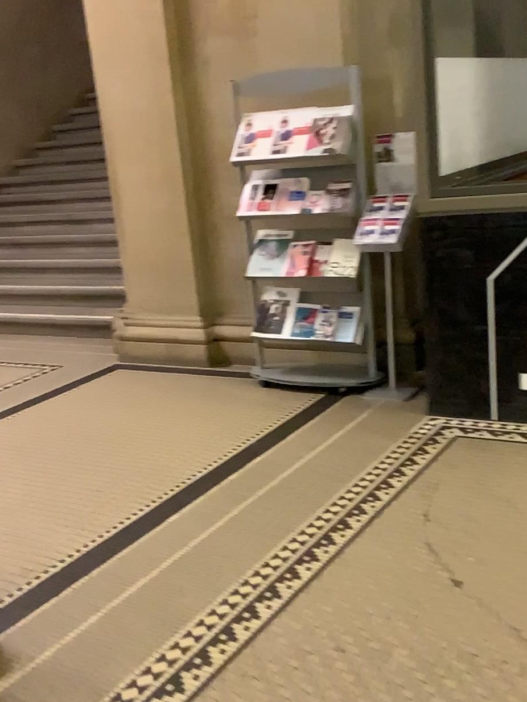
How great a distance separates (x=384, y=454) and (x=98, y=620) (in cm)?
153

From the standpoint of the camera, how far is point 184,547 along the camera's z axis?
3082 mm

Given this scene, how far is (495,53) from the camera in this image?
492 cm

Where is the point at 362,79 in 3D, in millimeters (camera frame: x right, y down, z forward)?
(507, -1388, 4650)

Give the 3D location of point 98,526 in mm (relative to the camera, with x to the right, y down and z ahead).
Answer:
(-609, 649, 3312)

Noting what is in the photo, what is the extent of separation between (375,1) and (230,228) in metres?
1.36

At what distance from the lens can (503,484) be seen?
11.0 feet

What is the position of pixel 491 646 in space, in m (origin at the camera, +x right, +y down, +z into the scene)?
(0.59, 0.77, 2.35)

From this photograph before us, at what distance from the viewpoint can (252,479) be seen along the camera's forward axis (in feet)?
11.9

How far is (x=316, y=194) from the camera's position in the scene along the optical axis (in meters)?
4.55

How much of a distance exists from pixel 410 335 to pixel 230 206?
124cm

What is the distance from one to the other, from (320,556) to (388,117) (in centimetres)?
262

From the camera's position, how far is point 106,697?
228cm

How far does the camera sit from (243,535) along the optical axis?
3.13 meters

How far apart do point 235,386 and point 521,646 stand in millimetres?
2782

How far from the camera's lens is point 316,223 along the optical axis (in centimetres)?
451

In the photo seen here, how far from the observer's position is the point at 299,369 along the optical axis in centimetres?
485
